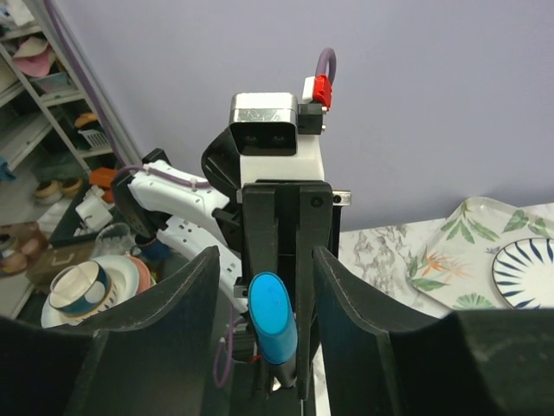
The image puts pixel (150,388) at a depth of 2.7 inches.
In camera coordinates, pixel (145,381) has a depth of 2.6 inches.
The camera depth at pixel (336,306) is 3.5 inches.
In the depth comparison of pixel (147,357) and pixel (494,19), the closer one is pixel (147,357).
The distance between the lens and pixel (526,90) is 24.0 inches.
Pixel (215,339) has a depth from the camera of 26.8 inches.
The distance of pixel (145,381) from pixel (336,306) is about 1.9 inches.
